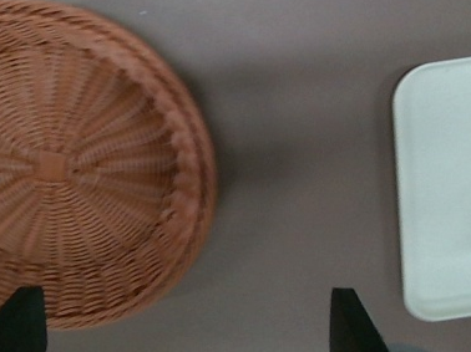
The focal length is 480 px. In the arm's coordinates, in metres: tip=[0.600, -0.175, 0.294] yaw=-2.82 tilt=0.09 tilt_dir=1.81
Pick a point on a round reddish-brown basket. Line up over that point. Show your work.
Round reddish-brown basket: at (40, 151)
Spot straight below the gripper: (214, 118)
Gap right in the image ≈ -0.157 m
Gap up in the image ≈ -0.025 m
Image right, in the arm's axes = (cos(yaw), sin(yaw)) = (cos(-2.82), sin(-2.82)) = (-0.949, -0.316)
Image up, in the arm's axes = (-sin(yaw), cos(yaw)) = (0.316, -0.949)
Move = gap right * image right + gap up * image up = -0.157 * (-0.949, -0.316) + (-0.025) * (0.316, -0.949) = (0.141, 0.073) m
Goal = tip + move = (0.600, -0.175) + (0.141, 0.073) = (0.741, -0.102) m
Distance to move = sqrt(0.141^2 + 0.073^2) = 0.159 m
Already lined up (within 0.02 m)? 0.159 >= 0.02, so no
